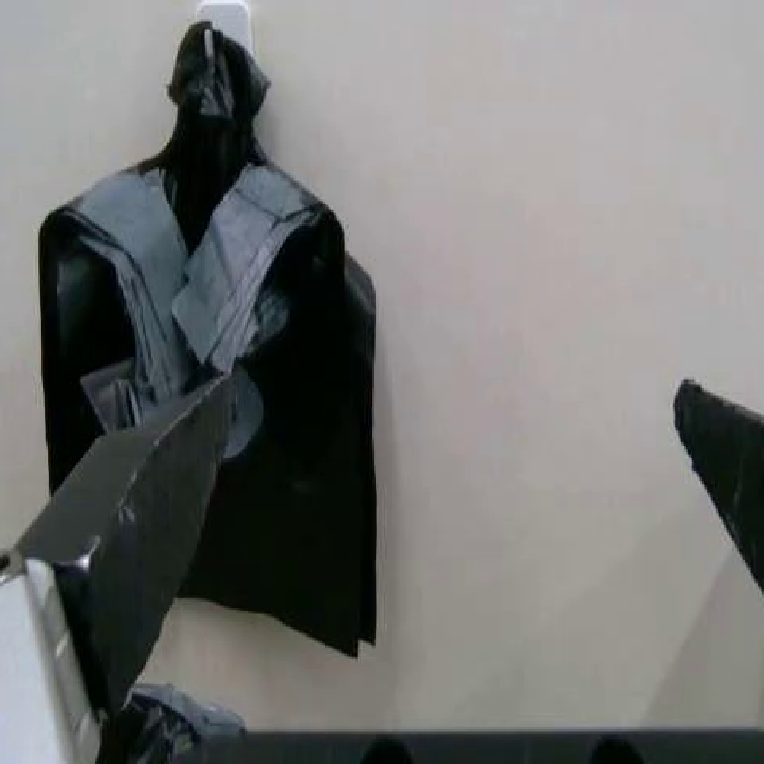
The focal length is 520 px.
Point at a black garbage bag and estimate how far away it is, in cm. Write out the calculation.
Position in the image: (218, 245)
Edges: (42, 339), (373, 339)
Size in the image = 373 - 42 = 331 px
Real size ≈ 26.1 cm
Distance from the camera = focal length * real size / size in the image = 520 * 26.1 / 331 = 41.0 cm
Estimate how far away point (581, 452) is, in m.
0.491
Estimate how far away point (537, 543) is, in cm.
50.8
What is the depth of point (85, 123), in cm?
48.1
